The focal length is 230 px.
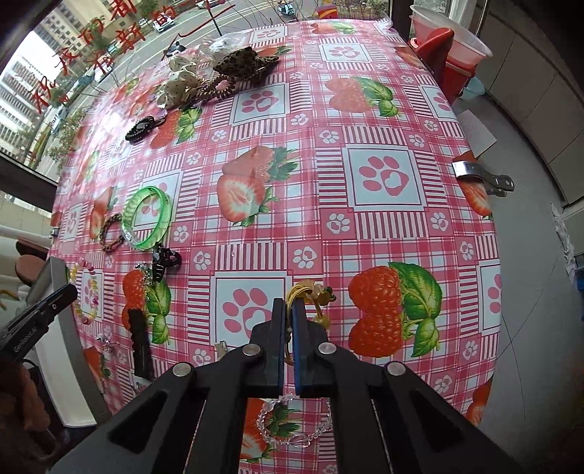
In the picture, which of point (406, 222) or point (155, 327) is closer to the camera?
point (406, 222)

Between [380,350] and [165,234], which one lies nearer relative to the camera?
[380,350]

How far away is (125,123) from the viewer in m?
0.309

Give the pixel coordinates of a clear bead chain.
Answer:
(292, 419)

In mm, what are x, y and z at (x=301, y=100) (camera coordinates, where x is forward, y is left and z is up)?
(227, -19, 178)

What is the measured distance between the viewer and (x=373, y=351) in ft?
0.534

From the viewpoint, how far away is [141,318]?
201 millimetres

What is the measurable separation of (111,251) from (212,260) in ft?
0.563

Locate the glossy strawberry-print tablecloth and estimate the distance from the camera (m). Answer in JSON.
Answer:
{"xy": [383, 182], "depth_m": 0.191}

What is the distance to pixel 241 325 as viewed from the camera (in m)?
0.186

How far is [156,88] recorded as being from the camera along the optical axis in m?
0.316

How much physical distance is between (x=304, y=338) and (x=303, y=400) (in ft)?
0.416

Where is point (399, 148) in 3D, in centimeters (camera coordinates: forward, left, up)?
(19.5, -11.7, 10.4)

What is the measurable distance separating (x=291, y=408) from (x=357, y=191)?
0.206 metres

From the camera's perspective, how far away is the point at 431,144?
0.628 ft

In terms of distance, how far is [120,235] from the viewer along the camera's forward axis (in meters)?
0.233

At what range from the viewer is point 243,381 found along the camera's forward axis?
0.060m

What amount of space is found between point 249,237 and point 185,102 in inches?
10.28

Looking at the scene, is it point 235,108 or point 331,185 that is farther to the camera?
point 235,108
